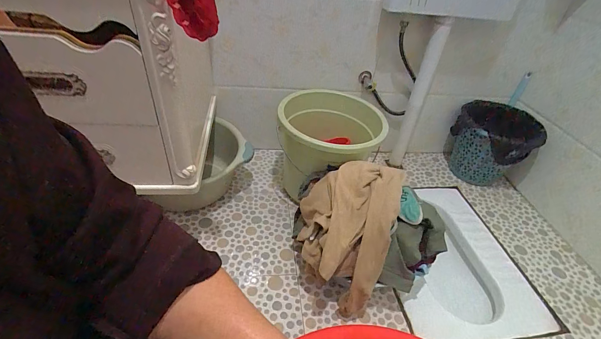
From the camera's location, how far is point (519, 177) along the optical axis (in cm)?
114.1

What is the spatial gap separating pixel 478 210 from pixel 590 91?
474 millimetres

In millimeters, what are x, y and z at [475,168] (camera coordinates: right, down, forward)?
(642, -4, 1101)

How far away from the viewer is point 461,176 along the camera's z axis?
45.46 inches

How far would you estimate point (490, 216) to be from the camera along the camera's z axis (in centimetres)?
103.8

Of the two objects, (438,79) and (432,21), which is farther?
(438,79)

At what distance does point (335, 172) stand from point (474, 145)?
0.628 meters

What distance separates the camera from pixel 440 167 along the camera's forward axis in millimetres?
1208

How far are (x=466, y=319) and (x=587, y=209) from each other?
0.570 metres

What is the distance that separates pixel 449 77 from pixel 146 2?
103.5 cm

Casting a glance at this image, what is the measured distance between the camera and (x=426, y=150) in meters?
1.301

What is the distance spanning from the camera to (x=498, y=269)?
868 millimetres

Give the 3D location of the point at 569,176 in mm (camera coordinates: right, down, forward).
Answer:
(883, 23, 989)

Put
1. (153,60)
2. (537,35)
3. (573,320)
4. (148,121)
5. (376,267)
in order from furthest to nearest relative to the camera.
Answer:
(537,35)
(573,320)
(376,267)
(148,121)
(153,60)

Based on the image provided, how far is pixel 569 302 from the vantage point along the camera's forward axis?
81.0cm

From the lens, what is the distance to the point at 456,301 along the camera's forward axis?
77.7cm

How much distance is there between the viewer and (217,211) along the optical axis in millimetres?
918

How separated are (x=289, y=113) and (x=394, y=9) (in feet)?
1.449

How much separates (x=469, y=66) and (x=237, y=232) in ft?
3.276

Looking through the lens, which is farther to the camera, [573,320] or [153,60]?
[573,320]

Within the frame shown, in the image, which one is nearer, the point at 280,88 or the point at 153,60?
the point at 153,60

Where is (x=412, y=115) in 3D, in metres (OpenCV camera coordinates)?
(0.431, -0.208, 1.154)

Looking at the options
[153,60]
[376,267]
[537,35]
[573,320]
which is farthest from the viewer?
[537,35]
